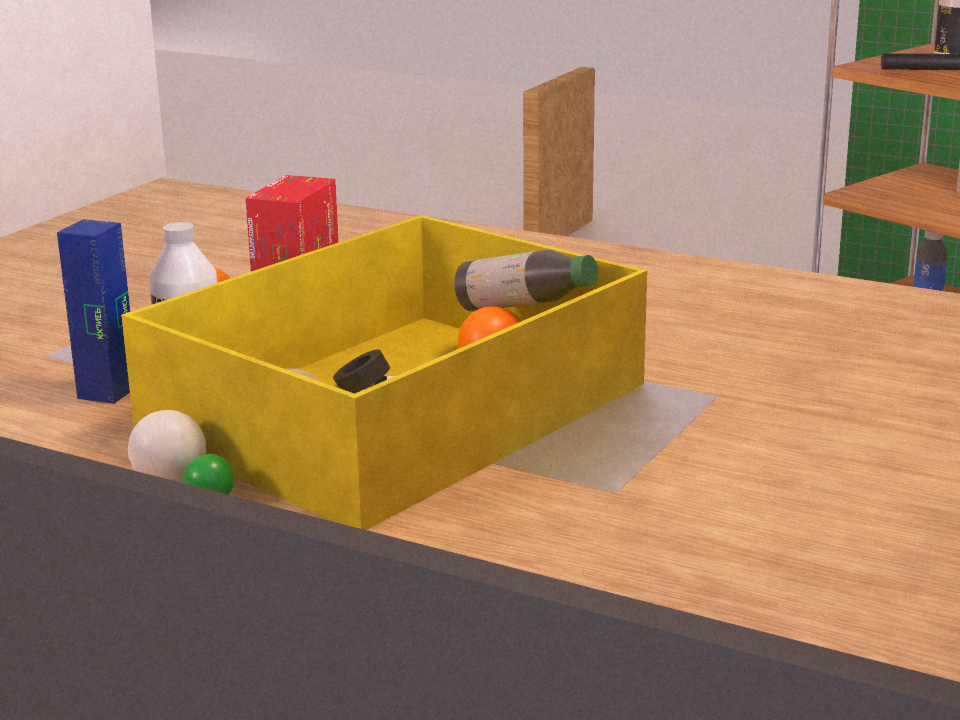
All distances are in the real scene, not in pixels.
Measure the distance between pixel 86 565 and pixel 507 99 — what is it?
5.380 meters

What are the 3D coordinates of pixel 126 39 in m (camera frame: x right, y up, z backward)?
(-0.502, 0.455, -2.156)

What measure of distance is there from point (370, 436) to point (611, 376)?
33.4 cm

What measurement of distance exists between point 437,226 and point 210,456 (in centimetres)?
46.0

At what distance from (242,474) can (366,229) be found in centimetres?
74.4

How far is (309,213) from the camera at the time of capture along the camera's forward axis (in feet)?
5.144

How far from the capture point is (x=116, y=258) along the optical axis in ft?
4.808

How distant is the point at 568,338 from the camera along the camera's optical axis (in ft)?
4.597

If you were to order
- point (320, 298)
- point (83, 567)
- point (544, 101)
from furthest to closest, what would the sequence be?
point (544, 101), point (320, 298), point (83, 567)

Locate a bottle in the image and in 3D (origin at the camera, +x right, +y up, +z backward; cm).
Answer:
(522, 279), at (4.2, 7.9, -148.8)

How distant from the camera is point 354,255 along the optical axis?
158.5 centimetres

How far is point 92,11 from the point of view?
6.845 feet

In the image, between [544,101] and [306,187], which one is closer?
[306,187]

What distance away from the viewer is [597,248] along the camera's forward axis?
6.331ft

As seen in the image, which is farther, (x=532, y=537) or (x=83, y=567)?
(x=532, y=537)

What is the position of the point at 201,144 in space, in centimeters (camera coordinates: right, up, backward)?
(-100.9, 78.0, -549.7)

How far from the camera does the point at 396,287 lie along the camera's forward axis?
1647 millimetres

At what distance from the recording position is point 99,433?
1.429 meters
